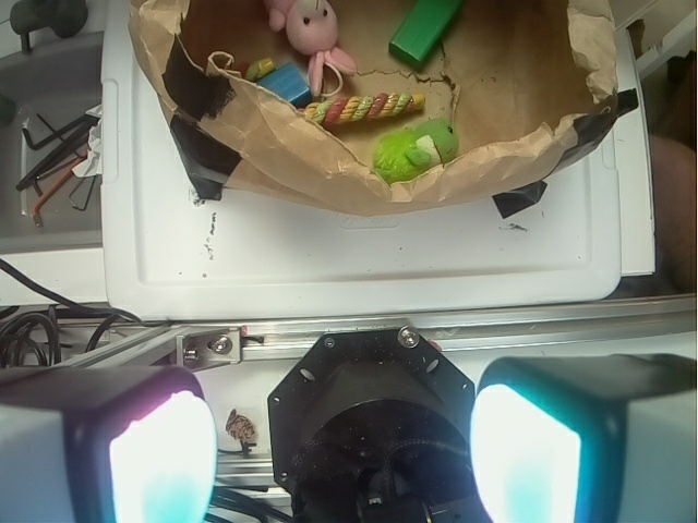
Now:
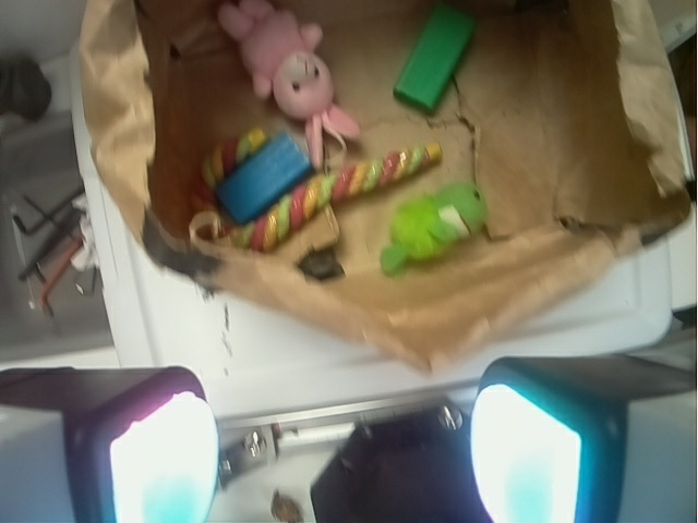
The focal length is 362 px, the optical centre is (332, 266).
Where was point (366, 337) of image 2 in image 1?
[340, 163]
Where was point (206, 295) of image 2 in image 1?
[197, 200]
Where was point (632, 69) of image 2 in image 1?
[579, 16]
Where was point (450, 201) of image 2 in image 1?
[427, 132]
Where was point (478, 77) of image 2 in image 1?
[462, 47]
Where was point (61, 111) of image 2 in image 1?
[93, 32]
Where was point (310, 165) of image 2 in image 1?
[309, 93]
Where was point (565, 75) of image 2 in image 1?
[536, 51]
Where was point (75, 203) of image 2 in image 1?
[89, 111]
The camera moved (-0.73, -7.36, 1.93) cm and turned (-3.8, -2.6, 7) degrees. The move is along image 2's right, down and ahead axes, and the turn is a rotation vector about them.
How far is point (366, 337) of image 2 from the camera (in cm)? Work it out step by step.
In image 1: (340, 163)
Lens distortion: small
Without the rotation = (340, 163) rotated by (3.8, 2.6, -7) degrees = (342, 135)
Disparity in y = 135 - 337 = -202 px
Pixels from centre = 135 - 266 = -131 px
Depth = (focal length * move down - pixels from centre * move ahead) / disparity = (362 * (-7.36) - (-131) * 1.93) / (-202) = (-2664.32 - (-252.83)) / (-202) = -2411.49 / (-202) = 11.9 cm
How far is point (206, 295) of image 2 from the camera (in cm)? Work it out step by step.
In image 1: (197, 200)
Lens distortion: small
Without the rotation = (197, 200) rotated by (3.8, 2.6, -7) degrees = (205, 192)
Disparity in y = 192 - 295 = -103 px
Pixels from centre = 192 - 266 = -74 px
Depth = (focal length * move down - pixels from centre * move ahead) / disparity = (362 * (-7.36) - (-74) * 1.93) / (-103) = (-2664.32 - (-142.82)) / (-103) = -2521.5 / (-103) = 24.5 cm
